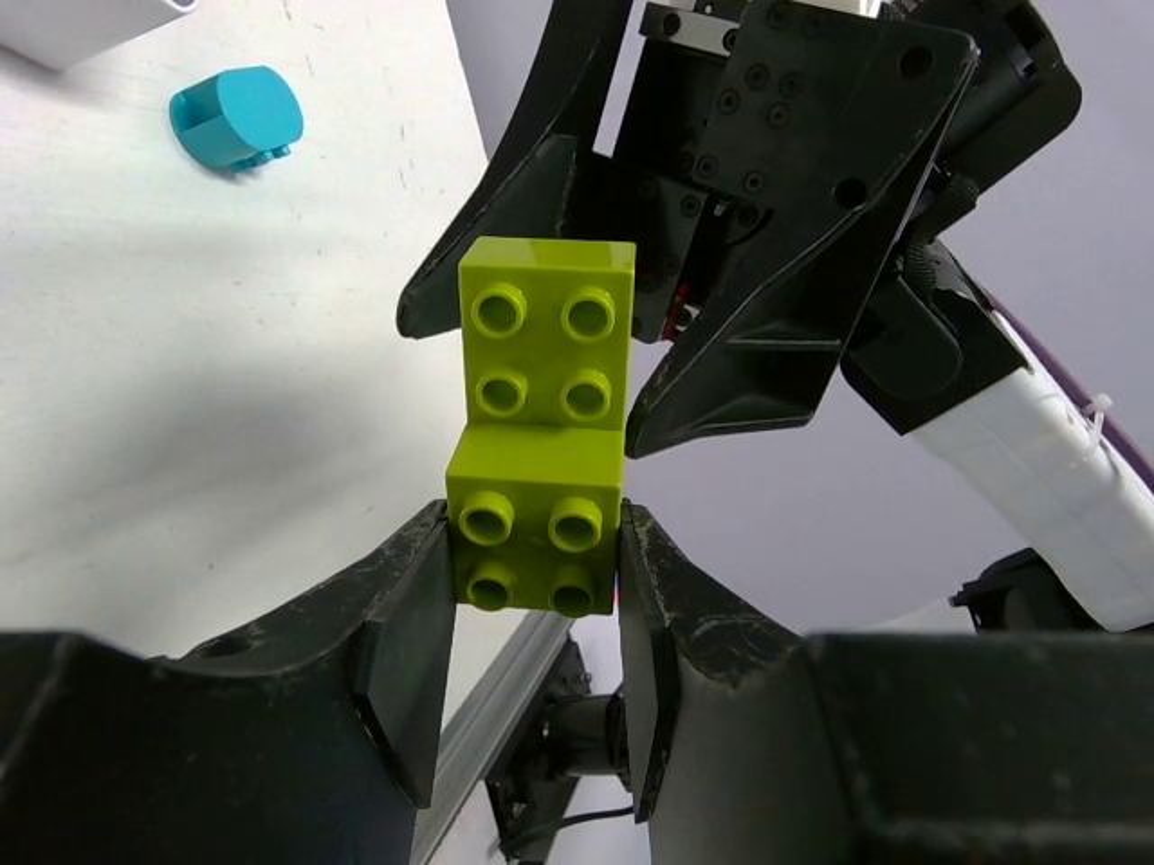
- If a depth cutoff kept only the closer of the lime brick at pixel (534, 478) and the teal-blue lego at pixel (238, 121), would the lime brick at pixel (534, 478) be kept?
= yes
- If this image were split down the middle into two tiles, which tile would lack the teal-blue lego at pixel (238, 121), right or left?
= right
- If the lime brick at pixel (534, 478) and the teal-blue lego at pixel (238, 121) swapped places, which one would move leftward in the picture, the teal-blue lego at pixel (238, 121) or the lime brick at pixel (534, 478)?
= the lime brick
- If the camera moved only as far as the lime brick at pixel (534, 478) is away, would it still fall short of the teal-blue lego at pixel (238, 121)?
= yes
